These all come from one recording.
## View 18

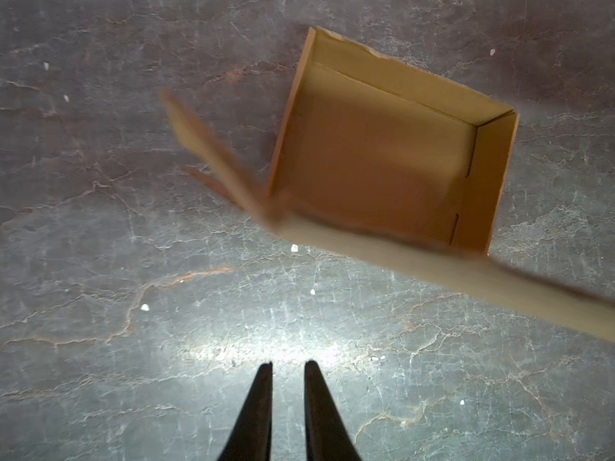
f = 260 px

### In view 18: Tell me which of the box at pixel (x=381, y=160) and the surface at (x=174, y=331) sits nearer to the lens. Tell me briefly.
Looks like the surface at (x=174, y=331).

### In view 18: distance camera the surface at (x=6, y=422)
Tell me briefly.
Depth: 20.2 cm.

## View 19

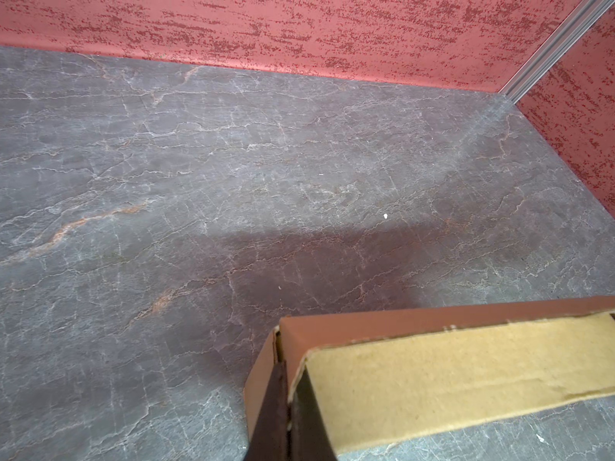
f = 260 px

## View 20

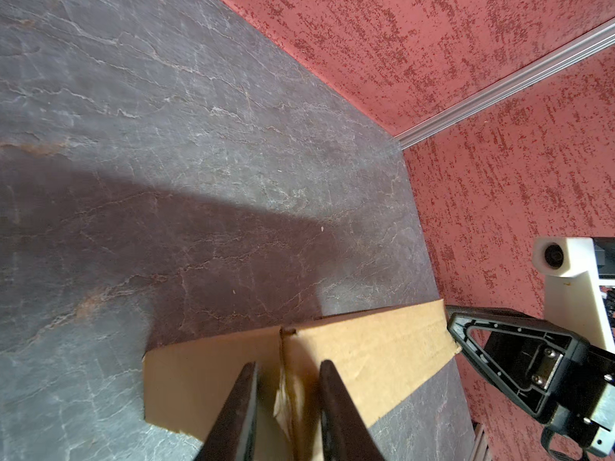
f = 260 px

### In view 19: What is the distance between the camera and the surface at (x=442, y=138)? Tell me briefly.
Roughly 47.3 cm from the viewpoint.

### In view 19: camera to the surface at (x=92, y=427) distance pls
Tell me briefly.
Somewhere near 17.2 cm.

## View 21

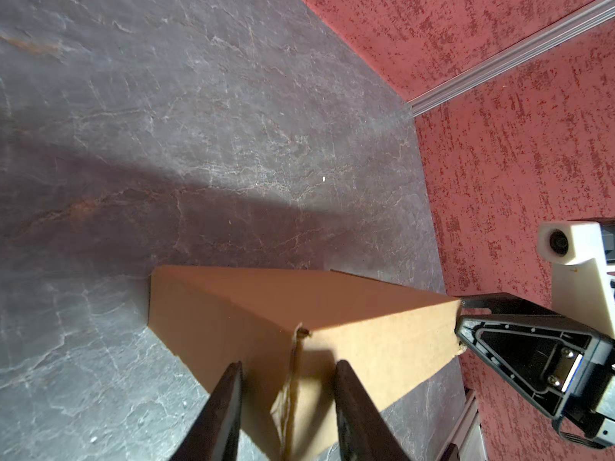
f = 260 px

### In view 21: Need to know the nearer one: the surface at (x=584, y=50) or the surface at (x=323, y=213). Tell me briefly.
Going with the surface at (x=323, y=213).

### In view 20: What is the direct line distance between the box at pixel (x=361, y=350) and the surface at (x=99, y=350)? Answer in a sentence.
I'd say 16.0 cm.

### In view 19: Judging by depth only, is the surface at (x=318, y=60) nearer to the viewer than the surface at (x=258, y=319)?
no

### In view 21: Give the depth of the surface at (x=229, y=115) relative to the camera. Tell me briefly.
Depth: 26.1 cm.

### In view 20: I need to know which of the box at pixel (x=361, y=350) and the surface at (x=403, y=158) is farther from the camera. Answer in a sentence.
The more distant is the surface at (x=403, y=158).

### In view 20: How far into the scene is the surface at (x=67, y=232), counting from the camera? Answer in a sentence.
It's 15.6 cm away.

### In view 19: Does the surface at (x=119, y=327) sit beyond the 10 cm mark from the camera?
yes

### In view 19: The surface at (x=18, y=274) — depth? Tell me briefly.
20.0 cm, roughly.

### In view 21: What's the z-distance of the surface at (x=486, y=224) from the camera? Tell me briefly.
Estimated at 68.4 cm.

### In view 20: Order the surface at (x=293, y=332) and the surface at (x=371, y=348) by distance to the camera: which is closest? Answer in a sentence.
It looks like the surface at (x=293, y=332) is nearer.

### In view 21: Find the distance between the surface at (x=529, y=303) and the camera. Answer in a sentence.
It's 25.0 cm away.

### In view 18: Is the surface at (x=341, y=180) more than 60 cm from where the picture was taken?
no

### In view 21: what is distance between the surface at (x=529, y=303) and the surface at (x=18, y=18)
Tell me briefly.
Estimated: 43.6 cm.

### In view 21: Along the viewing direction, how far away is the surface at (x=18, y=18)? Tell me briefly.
Maybe 14.9 cm.

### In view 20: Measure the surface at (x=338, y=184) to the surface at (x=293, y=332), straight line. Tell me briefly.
Straight line: 36.6 cm.

